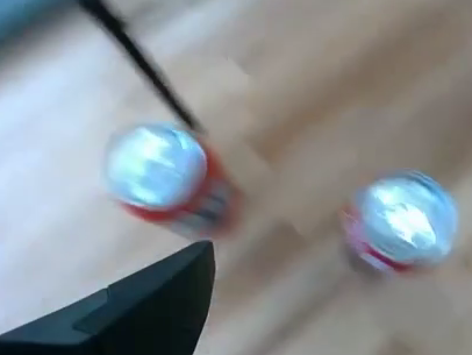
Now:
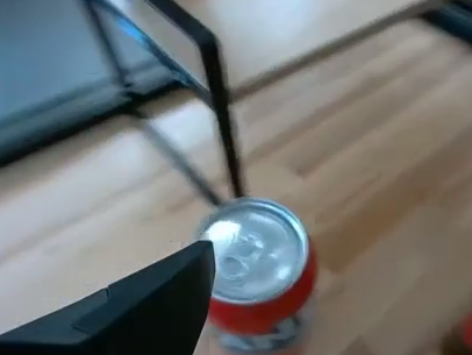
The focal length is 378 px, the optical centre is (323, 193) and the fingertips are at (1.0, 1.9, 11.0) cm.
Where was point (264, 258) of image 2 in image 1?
[168, 172]
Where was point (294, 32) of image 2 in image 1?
out of view
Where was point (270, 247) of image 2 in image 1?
[172, 163]
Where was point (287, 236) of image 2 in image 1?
[186, 154]
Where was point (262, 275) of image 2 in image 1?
[166, 185]
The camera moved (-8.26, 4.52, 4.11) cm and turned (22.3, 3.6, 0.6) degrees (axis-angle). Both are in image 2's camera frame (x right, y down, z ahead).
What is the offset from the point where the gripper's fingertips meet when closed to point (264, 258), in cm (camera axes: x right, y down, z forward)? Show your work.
Match in image 1: (168, 172)
Lens distortion: small
With the camera's turn undone = (168, 172) rotated by (-22.3, -3.6, -0.6) degrees = (130, 328)
Disparity in x = 130 - 264 = -134 px
Pixels from centre = 130 - 323 = -193 px
Depth = (focal length × move right - pixels from centre × move ahead) / disparity = (378 × (-8.26) - (-193) × 4.11) / (-134) = (-3122.28 - (-793.23)) / (-134) = -2329.05 / (-134) = 17.4 cm
Right of the camera = (x - centre x) × depth / focal length = (264 - 323) × 17.4 / 378 = -2.7 cm
Down from the camera = (y - centre y) × depth / focal length = (258 - 193) × 17.4 / 378 = 3.0 cm
From the fingertips = (right, down, depth) - fingertips = (-2.7, 3.0, 17.4) - (1.0, 1.9, 11.0) = (-3.7, 1.1, 6.4) cm
Between the fingers? no
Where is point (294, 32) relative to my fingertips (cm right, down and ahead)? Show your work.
Match in image 1: out of view, so can't triangulate
Depth by eye ≈ 23.5 cm
Right of the camera = (x - centre x) × depth / focal length = (294 - 323) × 23.5 / 378 = -1.8 cm
Down from the camera = (y - centre y) × depth / focal length = (32 - 193) × 23.5 / 378 = -10.0 cm
From the fingertips = (right, down, depth) - fingertips = (-1.8, -10.0, 23.5) - (1.0, 1.9, 11.0) = (-2.8, -11.9, 12.5) cm
Between the fingers? no
